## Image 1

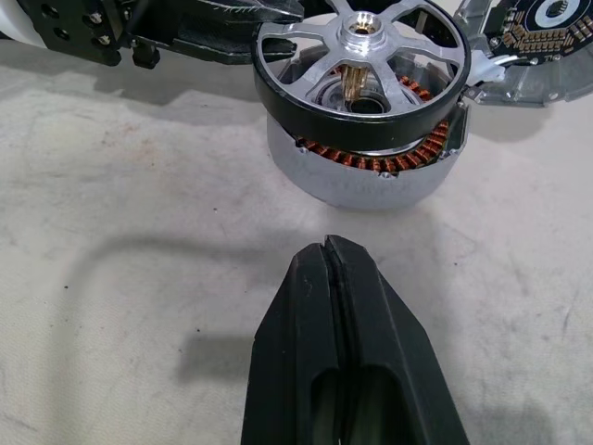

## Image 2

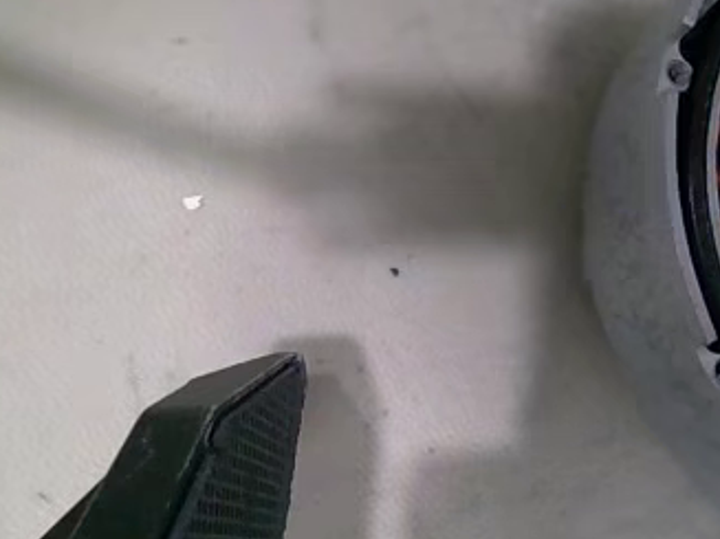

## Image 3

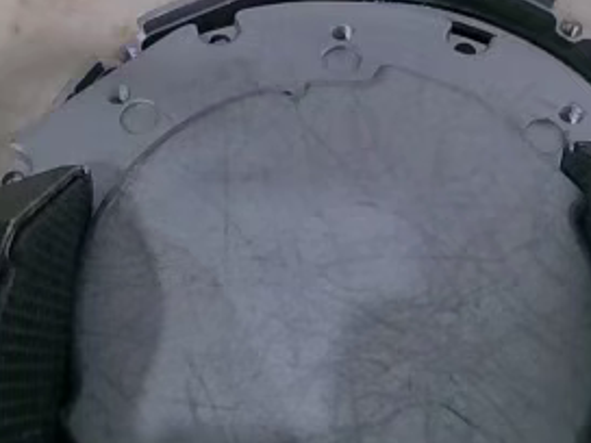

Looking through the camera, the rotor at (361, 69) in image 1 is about 14cm away.
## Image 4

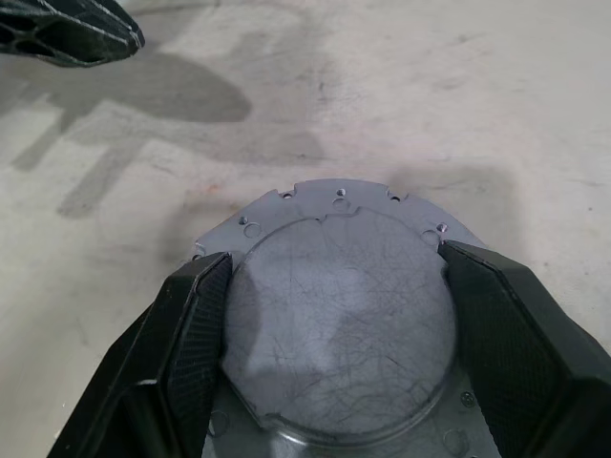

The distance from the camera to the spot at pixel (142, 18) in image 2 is 12cm.
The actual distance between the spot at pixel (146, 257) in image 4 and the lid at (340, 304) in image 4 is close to 8cm.
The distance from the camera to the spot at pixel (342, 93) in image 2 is 12cm.
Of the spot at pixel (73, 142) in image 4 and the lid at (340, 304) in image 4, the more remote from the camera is the spot at pixel (73, 142) in image 4.
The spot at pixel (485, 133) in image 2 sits 12cm from the camera.
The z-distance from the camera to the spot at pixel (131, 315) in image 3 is 9cm.
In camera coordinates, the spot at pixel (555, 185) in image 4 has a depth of 14cm.
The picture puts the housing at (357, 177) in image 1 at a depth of 14cm.
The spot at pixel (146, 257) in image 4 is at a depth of 14cm.
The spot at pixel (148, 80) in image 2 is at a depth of 12cm.
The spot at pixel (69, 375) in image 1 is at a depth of 12cm.
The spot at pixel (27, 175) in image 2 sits 11cm from the camera.
